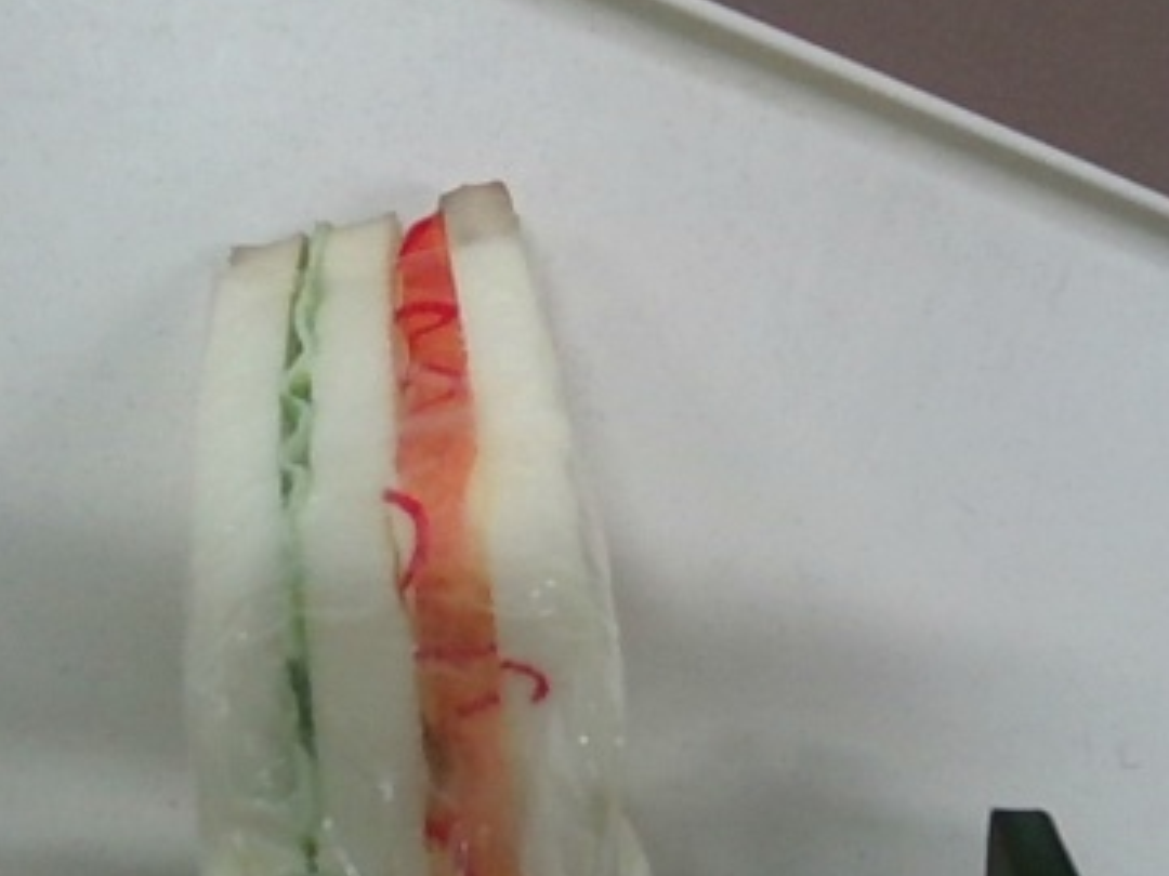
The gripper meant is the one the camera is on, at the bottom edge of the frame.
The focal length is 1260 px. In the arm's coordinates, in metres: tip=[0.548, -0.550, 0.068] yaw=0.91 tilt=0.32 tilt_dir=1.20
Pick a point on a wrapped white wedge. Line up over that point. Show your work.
Wrapped white wedge: pixel (417, 621)
Where the gripper would land: (592, 708)
Offset right in the image ≈ -0.031 m
Offset up in the image ≈ 0.033 m
Image right, in the arm's axes = (cos(yaw), sin(yaw)) = (cos(0.91), sin(0.91)) = (0.614, 0.790)
Image up, in the arm's axes = (-sin(yaw), cos(yaw)) = (-0.790, 0.614)
Move = offset right × image right + offset up × image up = -0.031 × (0.614, 0.790) + 0.033 × (-0.790, 0.614) = (-0.045, -0.004) m
New position = tip + move = (0.548, -0.550) + (-0.045, -0.004) = (0.503, -0.554) m
Distance to move = √((-0.045)² + (-0.004)²) = 0.045 m
Lined up before moving (within 0.02 m)? 0.045 ≥ 0.02, so no
